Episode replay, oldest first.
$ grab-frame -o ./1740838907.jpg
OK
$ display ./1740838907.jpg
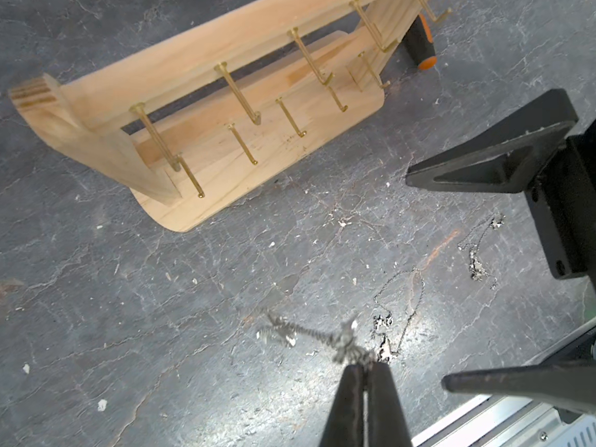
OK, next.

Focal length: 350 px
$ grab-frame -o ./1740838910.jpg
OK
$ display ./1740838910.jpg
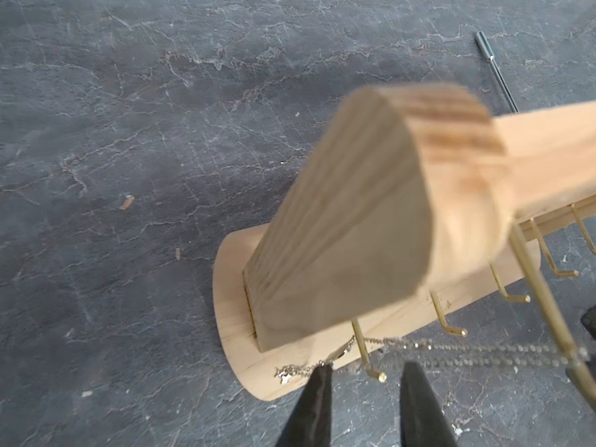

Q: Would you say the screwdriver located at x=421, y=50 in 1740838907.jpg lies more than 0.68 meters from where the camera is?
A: no
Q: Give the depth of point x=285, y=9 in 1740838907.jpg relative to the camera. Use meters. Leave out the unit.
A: 0.166
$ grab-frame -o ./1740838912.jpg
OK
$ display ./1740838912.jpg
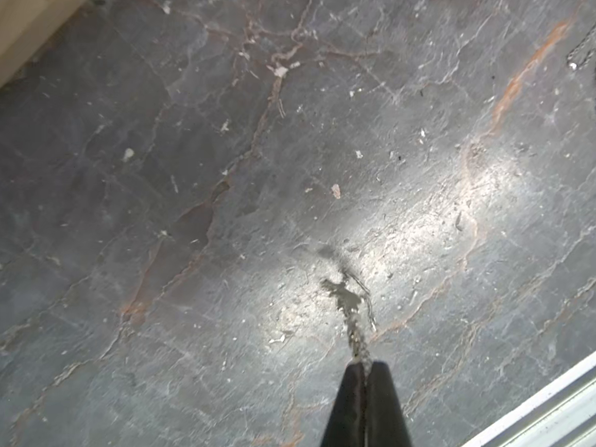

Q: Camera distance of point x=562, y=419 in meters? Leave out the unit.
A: 0.192
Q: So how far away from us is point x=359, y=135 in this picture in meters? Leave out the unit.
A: 0.153
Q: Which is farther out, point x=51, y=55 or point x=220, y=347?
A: point x=220, y=347
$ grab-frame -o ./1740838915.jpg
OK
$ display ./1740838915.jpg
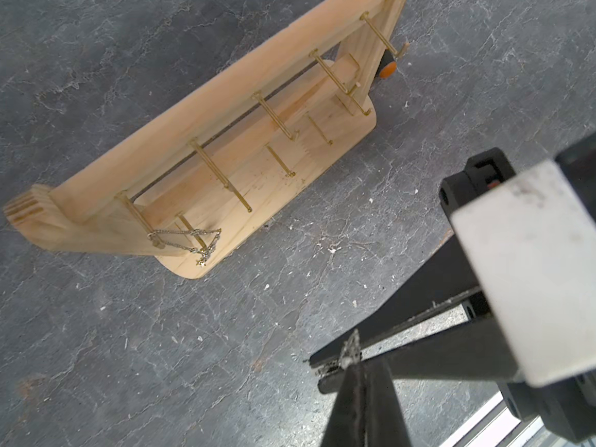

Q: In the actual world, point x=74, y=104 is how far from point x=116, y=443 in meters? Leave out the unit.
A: 0.282
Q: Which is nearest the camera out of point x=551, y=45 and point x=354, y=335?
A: point x=354, y=335
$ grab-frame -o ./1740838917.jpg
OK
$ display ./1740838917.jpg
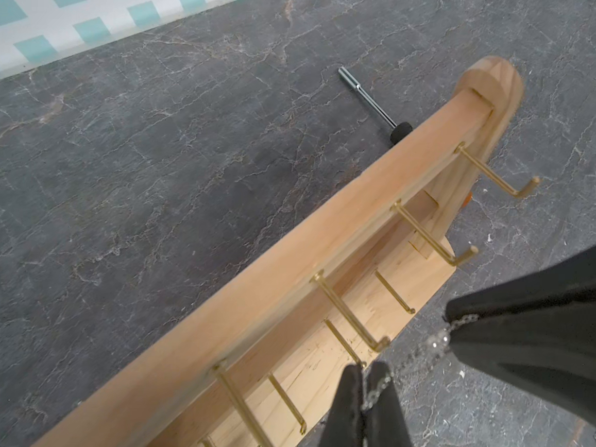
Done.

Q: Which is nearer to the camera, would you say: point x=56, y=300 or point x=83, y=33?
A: point x=56, y=300
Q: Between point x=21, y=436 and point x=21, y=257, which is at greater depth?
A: point x=21, y=257
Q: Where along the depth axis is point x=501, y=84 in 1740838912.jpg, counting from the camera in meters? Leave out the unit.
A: 0.143
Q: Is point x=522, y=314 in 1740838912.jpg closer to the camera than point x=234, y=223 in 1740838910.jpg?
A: yes
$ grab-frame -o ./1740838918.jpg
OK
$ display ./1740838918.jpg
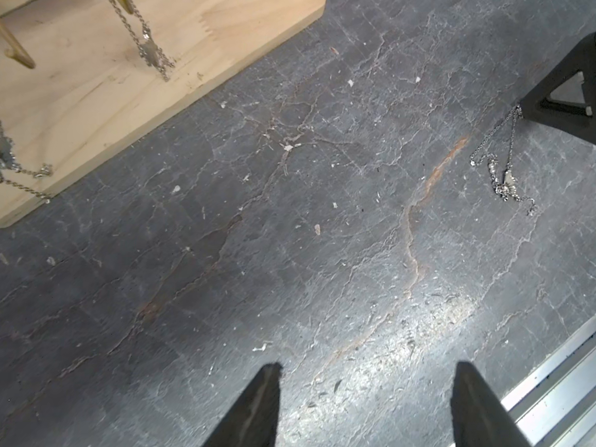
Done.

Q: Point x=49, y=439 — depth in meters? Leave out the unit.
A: 0.214
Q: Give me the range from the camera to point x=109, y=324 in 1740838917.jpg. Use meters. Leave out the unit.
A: 0.308
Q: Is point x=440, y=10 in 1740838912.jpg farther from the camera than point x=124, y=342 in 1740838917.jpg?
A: no
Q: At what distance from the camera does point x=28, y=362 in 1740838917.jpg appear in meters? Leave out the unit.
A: 0.305
